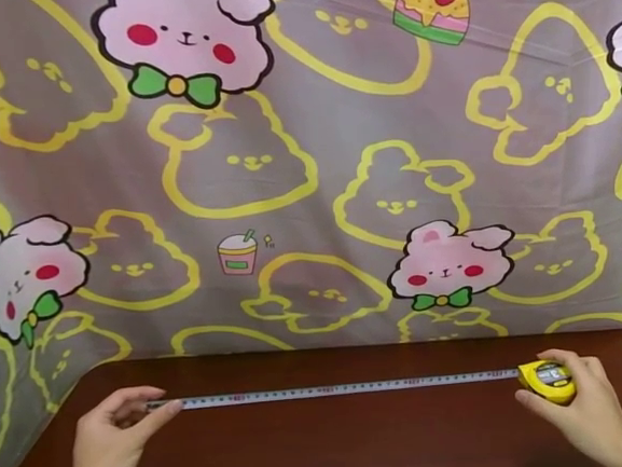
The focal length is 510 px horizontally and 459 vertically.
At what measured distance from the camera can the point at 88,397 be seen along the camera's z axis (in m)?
0.862

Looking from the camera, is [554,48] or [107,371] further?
[107,371]

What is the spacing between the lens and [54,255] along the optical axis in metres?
0.809

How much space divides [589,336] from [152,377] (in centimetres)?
76.8

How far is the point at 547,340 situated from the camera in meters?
0.877

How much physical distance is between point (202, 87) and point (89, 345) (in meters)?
0.528

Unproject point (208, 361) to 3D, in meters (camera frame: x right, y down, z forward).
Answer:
(-0.166, 0.236, 0.905)

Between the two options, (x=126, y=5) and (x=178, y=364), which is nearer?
(x=126, y=5)

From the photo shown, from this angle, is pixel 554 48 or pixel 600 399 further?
pixel 554 48

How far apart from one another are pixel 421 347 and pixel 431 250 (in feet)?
0.818

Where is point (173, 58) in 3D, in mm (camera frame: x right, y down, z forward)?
(-156, -228, 627)

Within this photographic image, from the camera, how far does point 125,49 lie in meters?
0.613

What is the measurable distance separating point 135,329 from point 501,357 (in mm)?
611

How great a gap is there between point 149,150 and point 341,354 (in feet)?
1.601

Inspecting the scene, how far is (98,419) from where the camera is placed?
0.586 m

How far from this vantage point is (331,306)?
2.692 feet

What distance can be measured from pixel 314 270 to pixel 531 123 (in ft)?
1.288

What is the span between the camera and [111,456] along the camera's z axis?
0.554m

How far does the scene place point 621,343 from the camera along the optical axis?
33.12 inches

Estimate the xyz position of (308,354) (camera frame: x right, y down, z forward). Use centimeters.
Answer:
(0.0, 23.4, 90.9)

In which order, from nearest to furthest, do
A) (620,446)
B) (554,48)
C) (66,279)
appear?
(620,446), (554,48), (66,279)

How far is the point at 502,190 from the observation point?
2.173 ft

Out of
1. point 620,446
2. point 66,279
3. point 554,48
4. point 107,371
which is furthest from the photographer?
point 107,371
